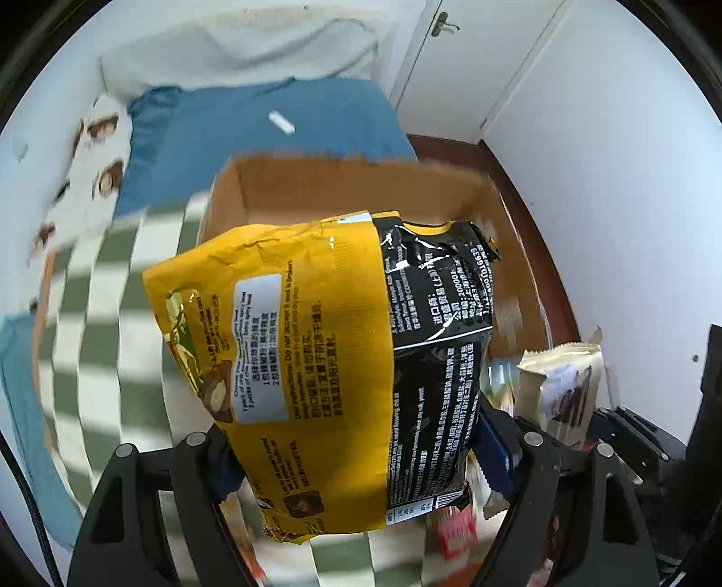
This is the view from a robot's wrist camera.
Between the spot at (190, 420) and the spot at (322, 324), which is nearer the lens? Use a full sentence.
Out of the spot at (322, 324) and the spot at (190, 420), closest to the camera is the spot at (322, 324).
Between the spot at (369, 179) and the spot at (304, 309), which is nearer the lens? Use a full sentence.
Out of the spot at (304, 309) and the spot at (369, 179), closest to the camera is the spot at (304, 309).
Between the spot at (330, 332) and the spot at (317, 542), which is nearer the lens? Use a full sentence.
Out of the spot at (317, 542) and the spot at (330, 332), closest to the camera is the spot at (330, 332).
Is the spot at (569, 235) more distant from the camera than 300 cm? (Y/N)
N.
The spot at (569, 235) and the spot at (369, 179): distance? Use a full sentence.
The distance from the spot at (569, 235) to the spot at (369, 179) is 173.2 cm.
What's the spatial distance between the spot at (330, 332) and the spot at (190, 420)? Use a full sentence.
The direct distance between the spot at (330, 332) and the spot at (190, 420) works out to 27.1 cm.
Using depth, how far is the spot at (322, 324) from the spot at (304, 309)? Use a full sentence.
From the spot at (322, 324) to the spot at (304, 309) it is 0.7 cm.
